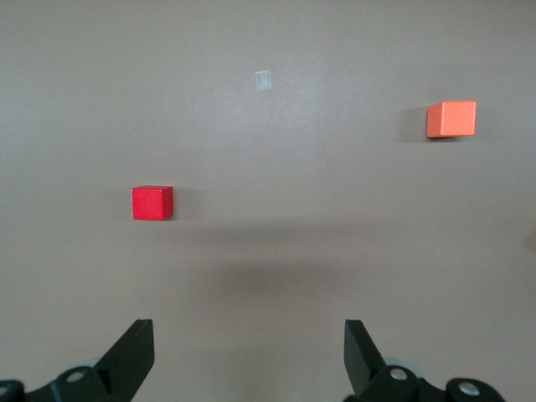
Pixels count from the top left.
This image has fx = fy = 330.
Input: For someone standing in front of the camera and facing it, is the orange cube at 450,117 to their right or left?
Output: Left
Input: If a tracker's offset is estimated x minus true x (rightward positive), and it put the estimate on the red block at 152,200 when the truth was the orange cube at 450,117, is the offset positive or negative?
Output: Negative
